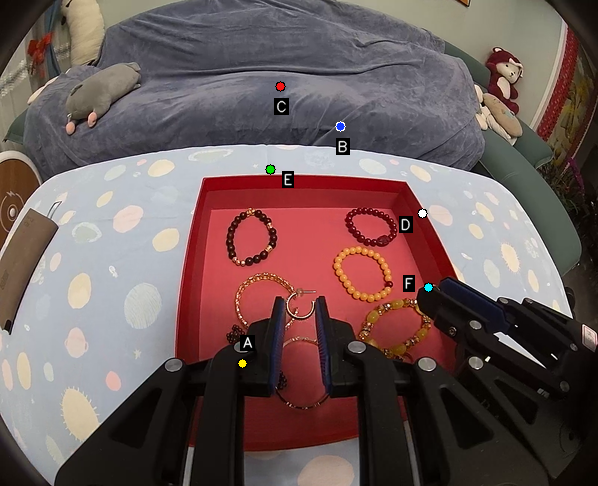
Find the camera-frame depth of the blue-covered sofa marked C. 69.3 cm
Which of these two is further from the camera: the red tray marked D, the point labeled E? The point labeled E
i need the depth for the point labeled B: 72.4 cm
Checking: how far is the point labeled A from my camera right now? 6.8 cm
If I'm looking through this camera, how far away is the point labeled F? 12.1 cm
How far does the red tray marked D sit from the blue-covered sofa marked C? 73.3 cm
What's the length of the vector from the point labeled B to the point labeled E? 53.8 cm
